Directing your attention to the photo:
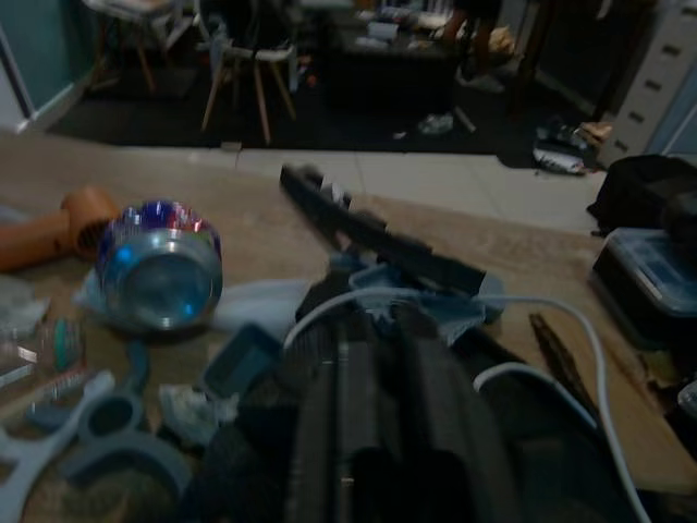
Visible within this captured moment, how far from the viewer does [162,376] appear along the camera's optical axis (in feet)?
0.83

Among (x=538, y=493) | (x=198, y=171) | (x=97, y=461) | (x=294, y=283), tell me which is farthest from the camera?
(x=198, y=171)

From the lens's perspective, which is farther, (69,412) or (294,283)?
(294,283)

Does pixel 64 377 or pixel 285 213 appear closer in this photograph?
pixel 64 377

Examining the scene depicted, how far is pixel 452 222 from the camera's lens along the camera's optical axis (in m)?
0.42

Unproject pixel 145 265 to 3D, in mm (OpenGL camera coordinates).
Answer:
(-113, -5, -248)

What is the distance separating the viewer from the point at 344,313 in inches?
8.42

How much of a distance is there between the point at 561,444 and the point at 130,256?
0.785 ft

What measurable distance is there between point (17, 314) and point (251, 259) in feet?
0.50

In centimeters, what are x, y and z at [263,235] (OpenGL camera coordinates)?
(-7.1, 1.7, -36.9)

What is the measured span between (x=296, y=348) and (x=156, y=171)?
1.136ft

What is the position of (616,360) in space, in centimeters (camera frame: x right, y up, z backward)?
(17.2, -6.7, -28.4)

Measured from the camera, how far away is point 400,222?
0.41m

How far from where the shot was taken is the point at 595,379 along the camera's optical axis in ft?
0.86

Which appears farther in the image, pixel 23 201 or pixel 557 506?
pixel 23 201

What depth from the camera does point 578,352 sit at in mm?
283

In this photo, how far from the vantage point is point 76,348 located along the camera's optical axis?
0.26 m

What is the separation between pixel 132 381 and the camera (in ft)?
0.78

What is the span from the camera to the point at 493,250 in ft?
1.27

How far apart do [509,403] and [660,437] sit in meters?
0.11

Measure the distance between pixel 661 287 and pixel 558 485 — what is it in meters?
0.23

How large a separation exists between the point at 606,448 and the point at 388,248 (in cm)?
16.3

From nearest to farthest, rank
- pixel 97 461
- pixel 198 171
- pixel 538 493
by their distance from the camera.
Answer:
pixel 538 493
pixel 97 461
pixel 198 171
